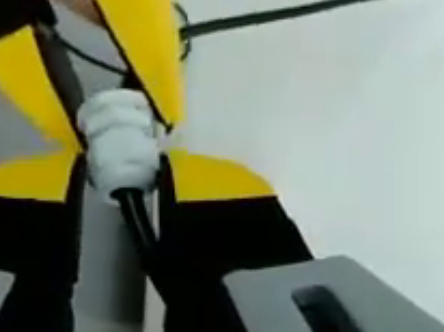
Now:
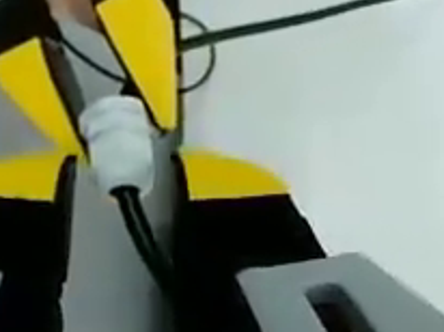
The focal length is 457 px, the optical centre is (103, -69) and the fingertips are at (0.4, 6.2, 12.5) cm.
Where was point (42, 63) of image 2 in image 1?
[35, 53]
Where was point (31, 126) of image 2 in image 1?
[22, 116]
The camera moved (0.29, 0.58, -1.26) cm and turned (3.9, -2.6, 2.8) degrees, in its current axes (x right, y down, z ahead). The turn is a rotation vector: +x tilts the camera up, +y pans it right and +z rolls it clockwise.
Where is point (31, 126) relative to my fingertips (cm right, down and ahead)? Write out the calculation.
In image 1: (22, 116)
Lens distortion: too large to triangulate
Depth by eye ≈ 31.7 cm
Right of the camera ≈ -5.4 cm
Down from the camera ≈ 14.6 cm
From the fingertips = (right, down, depth) - fingertips = (-5.4, 14.6, 31.7) - (0.4, 6.2, 12.5) = (-5.8, 8.4, 19.2) cm
If I closed now, would that point be between the fingertips? no
